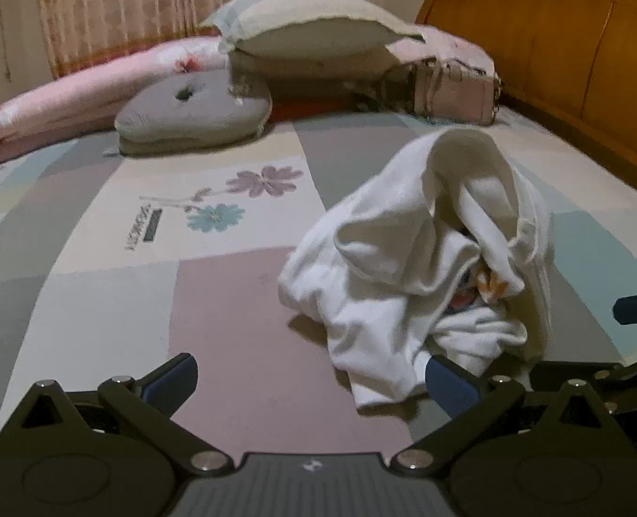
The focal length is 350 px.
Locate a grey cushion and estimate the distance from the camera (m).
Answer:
[194, 113], 0.573 m

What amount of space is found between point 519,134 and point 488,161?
0.688 m

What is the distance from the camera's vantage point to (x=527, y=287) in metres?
0.206

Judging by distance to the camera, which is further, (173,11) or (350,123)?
(173,11)

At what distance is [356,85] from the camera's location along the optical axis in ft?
2.774

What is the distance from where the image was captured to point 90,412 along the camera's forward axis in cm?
7.5

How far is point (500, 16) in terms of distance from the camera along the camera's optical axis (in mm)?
910

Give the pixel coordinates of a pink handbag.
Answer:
(453, 91)

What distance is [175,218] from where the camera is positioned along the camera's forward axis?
0.417 metres

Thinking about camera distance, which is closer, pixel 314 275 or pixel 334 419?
pixel 334 419

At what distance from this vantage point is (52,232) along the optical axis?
0.401m

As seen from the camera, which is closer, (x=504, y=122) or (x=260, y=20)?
(x=260, y=20)

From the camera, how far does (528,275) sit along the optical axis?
0.201 m

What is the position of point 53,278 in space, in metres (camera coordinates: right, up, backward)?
(-0.309, -0.019, -0.324)

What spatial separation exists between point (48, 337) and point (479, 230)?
0.382 metres

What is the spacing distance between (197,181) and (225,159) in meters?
0.085

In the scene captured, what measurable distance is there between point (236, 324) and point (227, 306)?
0.023 m

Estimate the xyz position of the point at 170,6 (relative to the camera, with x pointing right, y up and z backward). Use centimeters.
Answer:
(-97.7, 170.9, -174.7)

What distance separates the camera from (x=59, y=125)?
0.735 meters

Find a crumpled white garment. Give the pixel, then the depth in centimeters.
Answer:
[415,258], 22.6 centimeters

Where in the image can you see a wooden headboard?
(599, 75)
